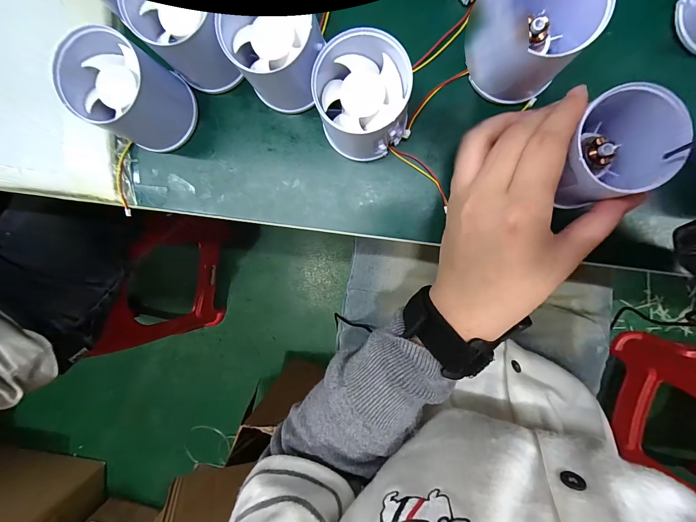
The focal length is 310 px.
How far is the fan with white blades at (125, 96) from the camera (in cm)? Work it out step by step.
Endpoints: (58, 45), (188, 139)
Real size ≈ 10.0 cm
Size in the image = √((188 - 58)² + (139 - 45)²) = 160 px
Distance from the camera = focal length · real size / size in the image = 310 · 10.0 / 160 = 19.4 cm
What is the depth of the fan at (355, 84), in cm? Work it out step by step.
Endpoints: (361, 27), (361, 162)
Real size ≈ 7.8 cm
Size in the image = 162 - 27 = 135 px
Distance from the camera = focal length · real size / size in the image = 310 · 7.8 / 135 = 17.9 cm
